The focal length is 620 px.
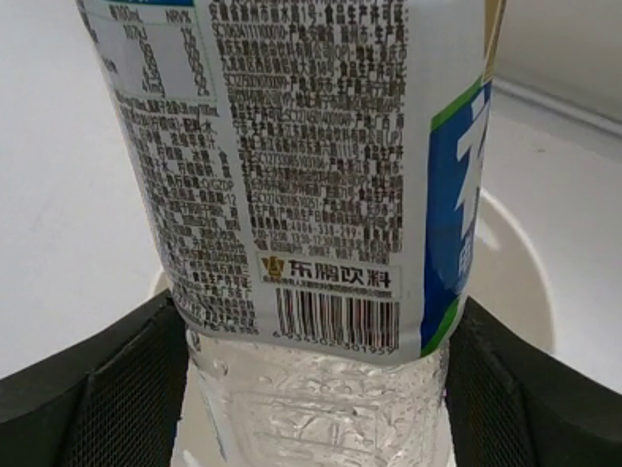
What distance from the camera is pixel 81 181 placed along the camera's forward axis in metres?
0.643

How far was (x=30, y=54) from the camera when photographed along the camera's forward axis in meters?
0.733

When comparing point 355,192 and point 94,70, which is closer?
point 355,192

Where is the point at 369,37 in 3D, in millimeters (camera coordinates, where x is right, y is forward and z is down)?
(8, 82, -26)

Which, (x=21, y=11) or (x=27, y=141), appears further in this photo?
(x=21, y=11)

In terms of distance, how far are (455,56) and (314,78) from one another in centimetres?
2.0

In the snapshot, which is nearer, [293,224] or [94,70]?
[293,224]

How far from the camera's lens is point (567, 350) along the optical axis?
1.614 ft

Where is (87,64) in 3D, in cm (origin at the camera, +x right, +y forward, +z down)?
(-25.1, 71.0, -19.1)

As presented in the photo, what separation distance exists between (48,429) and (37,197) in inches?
24.32

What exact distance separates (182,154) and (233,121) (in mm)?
12

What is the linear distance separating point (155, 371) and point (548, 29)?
1.711ft

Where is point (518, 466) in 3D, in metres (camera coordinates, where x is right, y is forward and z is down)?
(0.028, 0.082, 0.031)

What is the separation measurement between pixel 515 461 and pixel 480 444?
0.023m

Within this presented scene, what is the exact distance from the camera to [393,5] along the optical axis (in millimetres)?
79

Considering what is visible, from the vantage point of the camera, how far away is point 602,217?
0.533 meters

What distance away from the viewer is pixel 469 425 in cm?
11.4

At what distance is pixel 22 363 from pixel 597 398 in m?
0.579

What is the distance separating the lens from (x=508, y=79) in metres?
0.613

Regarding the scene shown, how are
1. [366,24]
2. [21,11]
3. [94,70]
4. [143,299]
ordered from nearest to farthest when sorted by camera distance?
[366,24] → [143,299] → [94,70] → [21,11]

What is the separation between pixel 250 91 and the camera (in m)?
0.094

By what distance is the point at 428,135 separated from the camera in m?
0.092

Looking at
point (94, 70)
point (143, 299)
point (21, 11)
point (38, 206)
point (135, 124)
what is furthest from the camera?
point (21, 11)
